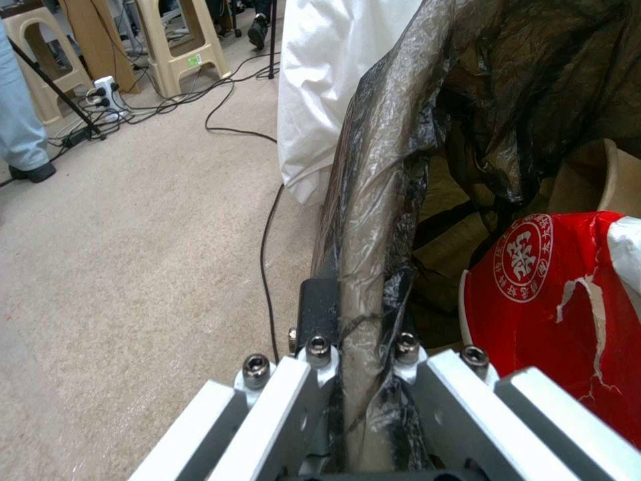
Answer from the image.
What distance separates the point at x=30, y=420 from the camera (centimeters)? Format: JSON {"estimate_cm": 55.1}
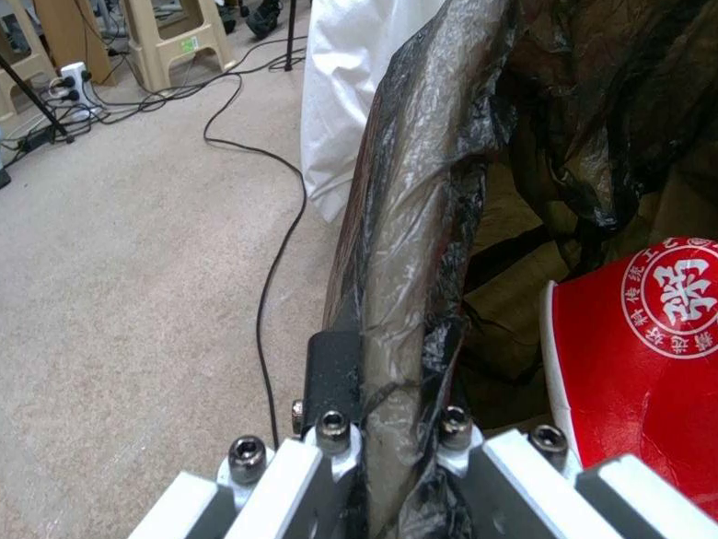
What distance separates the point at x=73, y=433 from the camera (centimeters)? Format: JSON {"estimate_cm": 61.4}
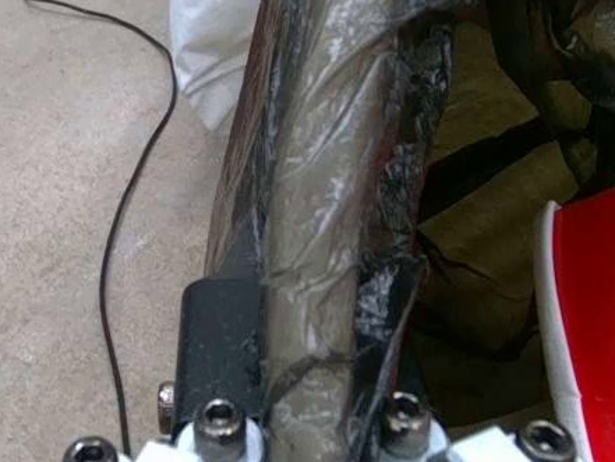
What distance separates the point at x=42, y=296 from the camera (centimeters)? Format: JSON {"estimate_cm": 68.3}
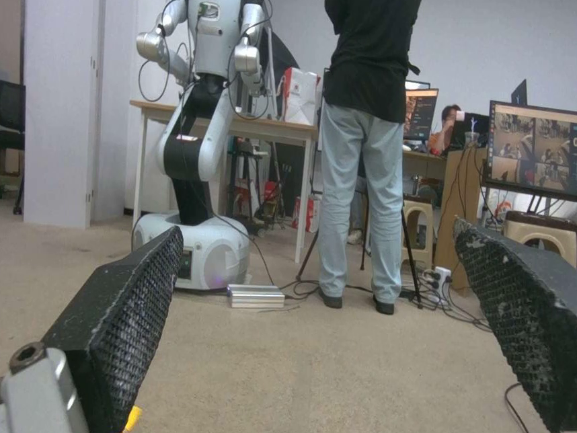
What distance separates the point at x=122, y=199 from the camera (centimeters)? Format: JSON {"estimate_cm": 266.6}
